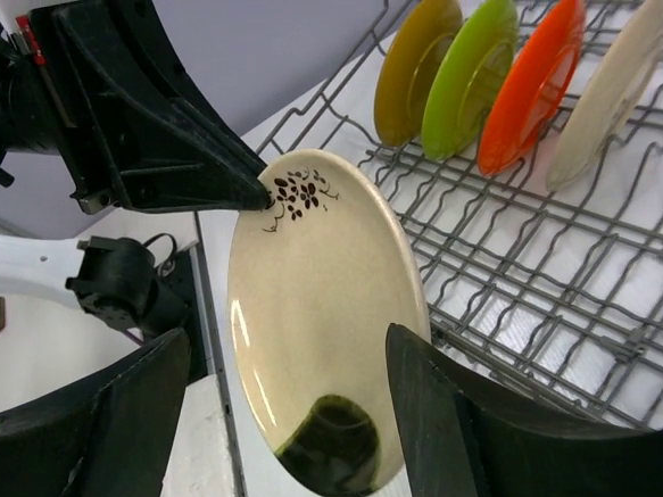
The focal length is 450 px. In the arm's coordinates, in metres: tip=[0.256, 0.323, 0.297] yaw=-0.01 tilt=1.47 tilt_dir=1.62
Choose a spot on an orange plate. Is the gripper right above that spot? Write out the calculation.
Orange plate: at (530, 80)
Going straight down, the gripper lands at: (350, 385)
Gap right in the image ≈ 0.127 m
Gap up in the image ≈ 0.232 m
Image right, in the arm's axes = (cos(yaw), sin(yaw)) = (cos(-0.01), sin(-0.01)) = (1.000, -0.010)
Image up, in the arm's axes = (-sin(yaw), cos(yaw)) = (0.010, 1.000)
Move = gap right · image right + gap up · image up = 0.127 · (1.000, -0.010) + 0.232 · (0.010, 1.000) = (0.129, 0.231) m
New position = tip + move = (0.256, 0.323) + (0.129, 0.231) = (0.385, 0.554) m
Distance to move = √(0.129² + 0.231²) = 0.265 m
Lined up (within 0.02 m)? 0.265 ≥ 0.02, so no
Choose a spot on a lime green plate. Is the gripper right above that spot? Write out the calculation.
Lime green plate: at (472, 71)
Going straight down, the gripper lands at: (350, 385)
Gap right in the image ≈ 0.094 m
Gap up in the image ≈ 0.282 m
Image right, in the arm's axes = (cos(yaw), sin(yaw)) = (cos(-0.01), sin(-0.01)) = (1.000, -0.010)
Image up, in the arm's axes = (-sin(yaw), cos(yaw)) = (0.010, 1.000)
Move = gap right · image right + gap up · image up = 0.094 · (1.000, -0.010) + 0.282 · (0.010, 1.000) = (0.097, 0.281) m
New position = tip + move = (0.256, 0.323) + (0.097, 0.281) = (0.353, 0.604) m
Distance to move = √(0.097² + 0.281²) = 0.297 m
Lined up (within 0.02 m)? 0.297 ≥ 0.02, so no
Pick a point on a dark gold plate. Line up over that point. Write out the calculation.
Dark gold plate: at (421, 58)
Going straight down, the gripper lands at: (350, 385)
Gap right in the image ≈ 0.058 m
Gap up in the image ≈ 0.327 m
Image right, in the arm's axes = (cos(yaw), sin(yaw)) = (cos(-0.01), sin(-0.01)) = (1.000, -0.010)
Image up, in the arm's axes = (-sin(yaw), cos(yaw)) = (0.010, 1.000)
Move = gap right · image right + gap up · image up = 0.058 · (1.000, -0.010) + 0.327 · (0.010, 1.000) = (0.061, 0.326) m
New position = tip + move = (0.256, 0.323) + (0.061, 0.326) = (0.317, 0.649) m
Distance to move = √(0.061² + 0.326²) = 0.332 m
Lined up to begin with (within 0.02 m)? 0.332 ≥ 0.02, so no
